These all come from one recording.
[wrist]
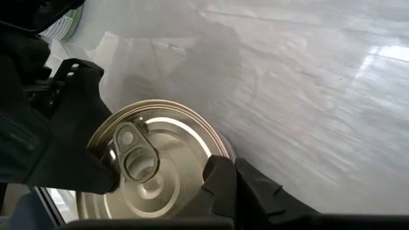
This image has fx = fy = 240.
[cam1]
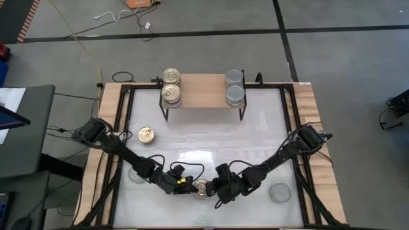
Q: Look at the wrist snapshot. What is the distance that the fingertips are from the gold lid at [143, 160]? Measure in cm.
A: My estimate: 5.2 centimetres.
